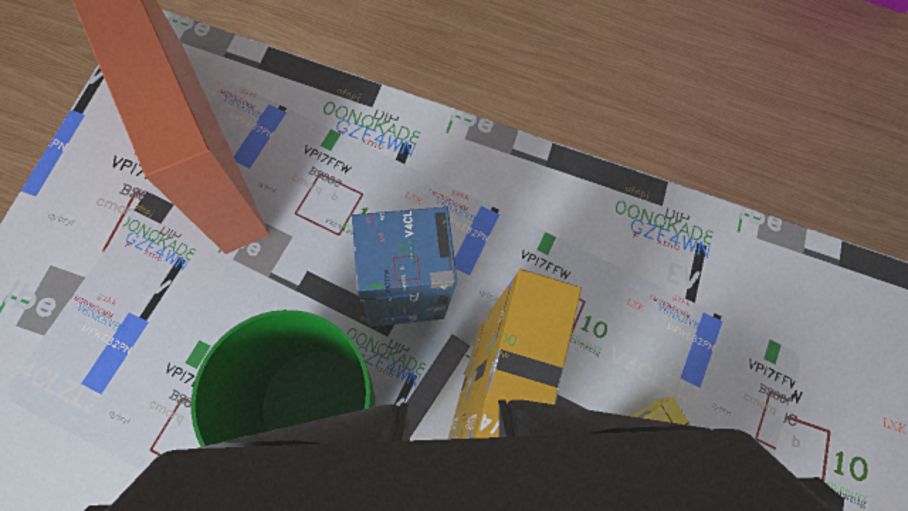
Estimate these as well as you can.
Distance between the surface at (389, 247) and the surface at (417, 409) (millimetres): 123
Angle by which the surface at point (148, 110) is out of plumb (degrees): 90
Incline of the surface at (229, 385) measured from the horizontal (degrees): 88
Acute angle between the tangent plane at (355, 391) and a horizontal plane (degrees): 0
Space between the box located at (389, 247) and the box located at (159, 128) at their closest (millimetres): 78
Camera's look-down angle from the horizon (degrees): 73
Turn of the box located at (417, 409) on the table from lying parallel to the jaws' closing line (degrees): 54
